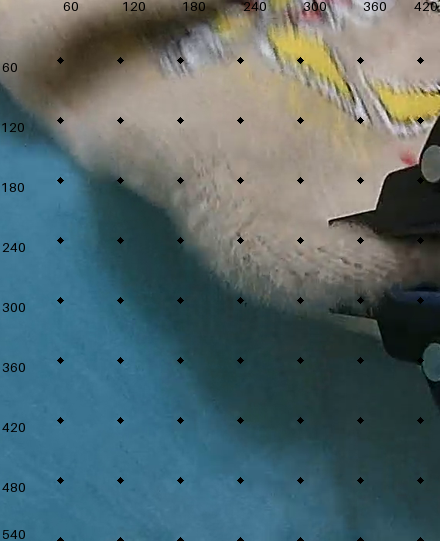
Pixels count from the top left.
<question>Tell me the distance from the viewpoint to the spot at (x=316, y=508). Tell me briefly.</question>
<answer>14.8 cm from the camera.</answer>
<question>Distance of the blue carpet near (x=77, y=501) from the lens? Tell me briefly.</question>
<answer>Looks like 15.5 cm.</answer>
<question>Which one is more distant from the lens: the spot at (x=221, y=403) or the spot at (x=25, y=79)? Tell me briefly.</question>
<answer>The spot at (x=25, y=79), it's more distant.</answer>
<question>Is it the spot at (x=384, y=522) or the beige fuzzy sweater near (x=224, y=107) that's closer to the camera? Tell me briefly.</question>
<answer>The spot at (x=384, y=522) is in front.</answer>
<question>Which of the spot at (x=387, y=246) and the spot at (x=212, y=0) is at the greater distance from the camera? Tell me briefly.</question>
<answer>The farther one is the spot at (x=212, y=0).</answer>
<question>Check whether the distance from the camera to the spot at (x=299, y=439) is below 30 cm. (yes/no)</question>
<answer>Yes</answer>
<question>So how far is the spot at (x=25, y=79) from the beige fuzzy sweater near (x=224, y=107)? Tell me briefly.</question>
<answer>Straight line: 11.4 cm.</answer>
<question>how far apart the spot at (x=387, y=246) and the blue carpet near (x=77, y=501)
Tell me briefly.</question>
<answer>Around 13.8 cm.</answer>
